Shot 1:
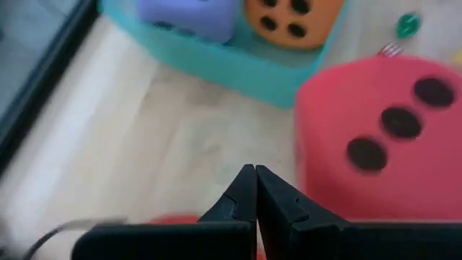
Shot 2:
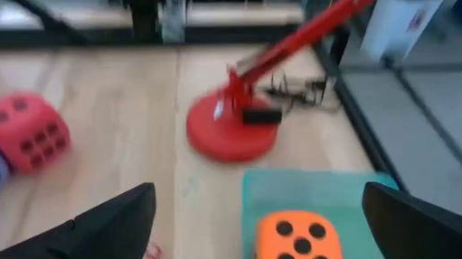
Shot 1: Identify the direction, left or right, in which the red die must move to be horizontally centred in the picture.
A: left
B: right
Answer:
A
